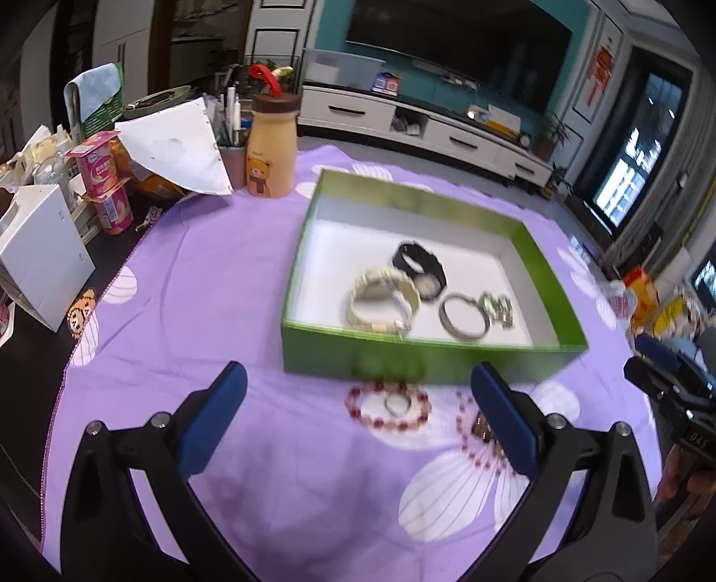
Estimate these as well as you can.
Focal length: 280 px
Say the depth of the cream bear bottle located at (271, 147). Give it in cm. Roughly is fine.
30 centimeters
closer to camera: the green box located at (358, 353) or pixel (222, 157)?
The green box located at (358, 353)
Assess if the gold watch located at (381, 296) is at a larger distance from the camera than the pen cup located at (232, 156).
No
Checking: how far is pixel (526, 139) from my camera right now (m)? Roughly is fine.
1.72 meters
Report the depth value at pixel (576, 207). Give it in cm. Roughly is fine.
212 centimeters
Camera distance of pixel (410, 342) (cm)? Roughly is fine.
16 centimeters
